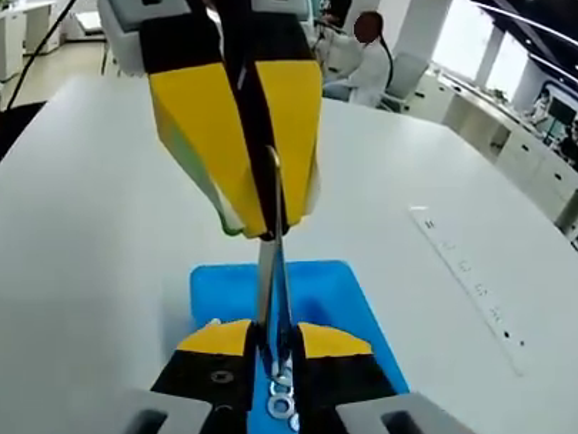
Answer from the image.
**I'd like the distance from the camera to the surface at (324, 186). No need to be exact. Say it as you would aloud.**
Forty-two centimetres

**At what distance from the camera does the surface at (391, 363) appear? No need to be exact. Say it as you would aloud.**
Eighteen centimetres

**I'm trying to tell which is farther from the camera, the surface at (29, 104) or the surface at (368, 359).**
The surface at (29, 104)

